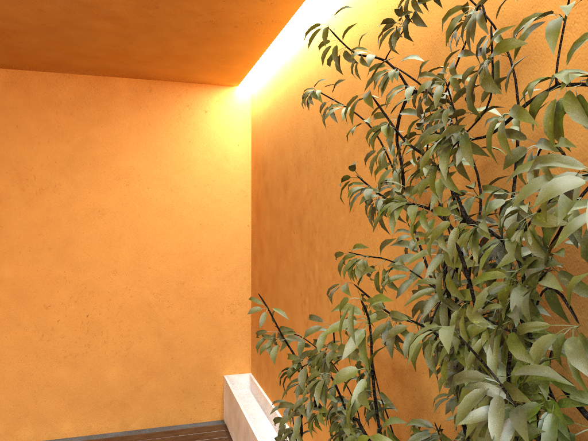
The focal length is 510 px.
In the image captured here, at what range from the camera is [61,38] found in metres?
3.33

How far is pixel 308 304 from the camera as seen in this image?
307 centimetres

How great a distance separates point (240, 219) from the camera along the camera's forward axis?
4608 mm

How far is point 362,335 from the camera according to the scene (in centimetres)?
107

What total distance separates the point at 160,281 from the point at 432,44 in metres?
3.30

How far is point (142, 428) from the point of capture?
14.4ft

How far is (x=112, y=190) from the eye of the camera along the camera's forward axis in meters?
4.28

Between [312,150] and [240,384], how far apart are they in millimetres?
2557

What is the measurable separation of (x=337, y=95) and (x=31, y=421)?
3.60m

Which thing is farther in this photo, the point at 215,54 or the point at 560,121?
the point at 215,54

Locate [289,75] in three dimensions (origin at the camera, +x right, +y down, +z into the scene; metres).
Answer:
(-0.03, -0.99, 3.46)

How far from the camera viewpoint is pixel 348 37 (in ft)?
8.16

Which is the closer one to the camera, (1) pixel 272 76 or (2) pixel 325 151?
(2) pixel 325 151

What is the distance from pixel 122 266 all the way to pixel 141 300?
33cm

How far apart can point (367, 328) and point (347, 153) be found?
843 mm

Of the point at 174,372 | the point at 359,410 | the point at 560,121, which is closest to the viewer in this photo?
the point at 560,121

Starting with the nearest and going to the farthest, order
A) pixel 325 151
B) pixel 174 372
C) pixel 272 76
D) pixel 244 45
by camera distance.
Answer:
1. pixel 325 151
2. pixel 244 45
3. pixel 272 76
4. pixel 174 372

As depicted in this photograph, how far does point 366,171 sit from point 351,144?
224mm

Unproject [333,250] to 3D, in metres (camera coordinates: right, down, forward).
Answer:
(0.21, 0.16, 2.68)

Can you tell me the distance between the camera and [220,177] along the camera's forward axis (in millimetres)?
4549

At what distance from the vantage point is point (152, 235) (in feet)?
14.4

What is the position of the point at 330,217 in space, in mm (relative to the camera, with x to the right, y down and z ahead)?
(195, -17, 2722)

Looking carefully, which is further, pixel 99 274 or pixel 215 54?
pixel 99 274
